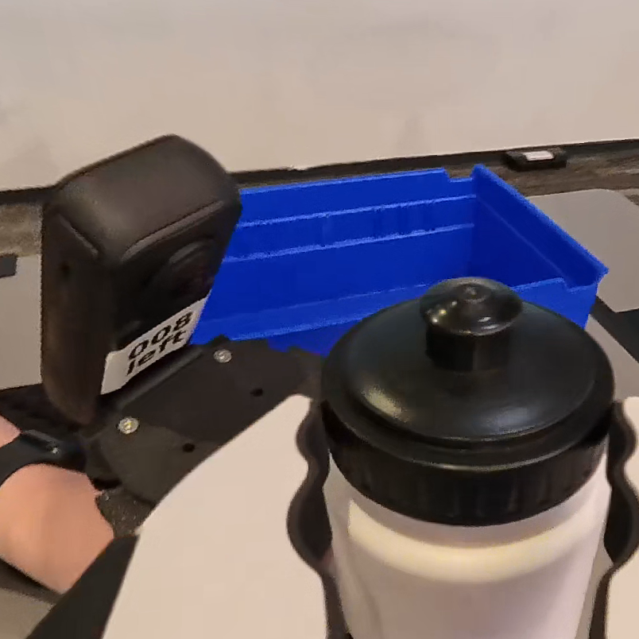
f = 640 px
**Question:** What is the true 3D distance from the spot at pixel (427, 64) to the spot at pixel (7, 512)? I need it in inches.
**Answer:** ~114.6 in

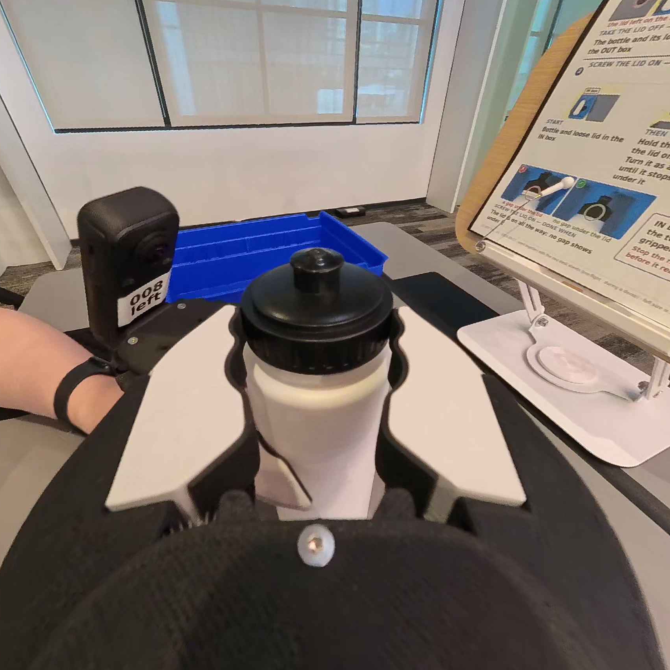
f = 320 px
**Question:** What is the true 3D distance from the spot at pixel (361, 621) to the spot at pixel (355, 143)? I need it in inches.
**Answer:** ~130.9 in

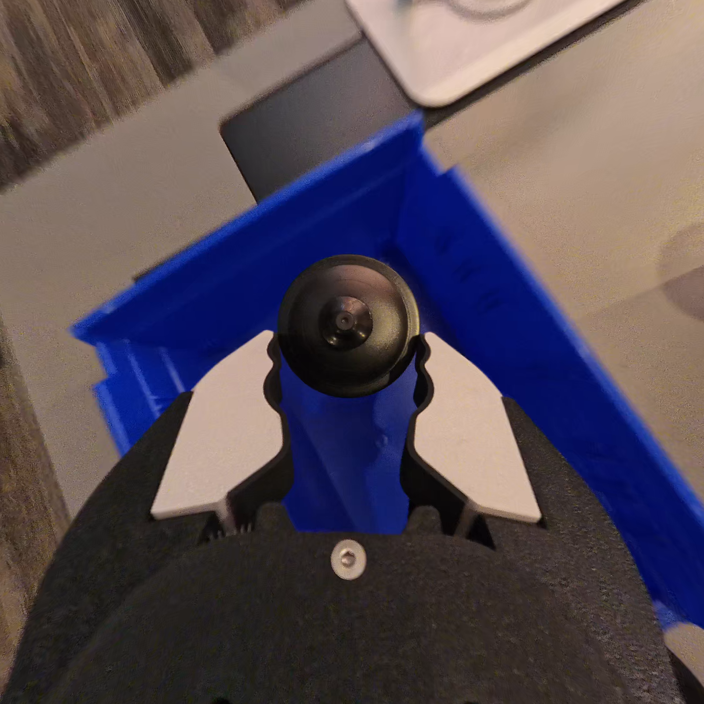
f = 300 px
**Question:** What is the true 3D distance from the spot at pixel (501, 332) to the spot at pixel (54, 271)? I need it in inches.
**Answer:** ~15.5 in

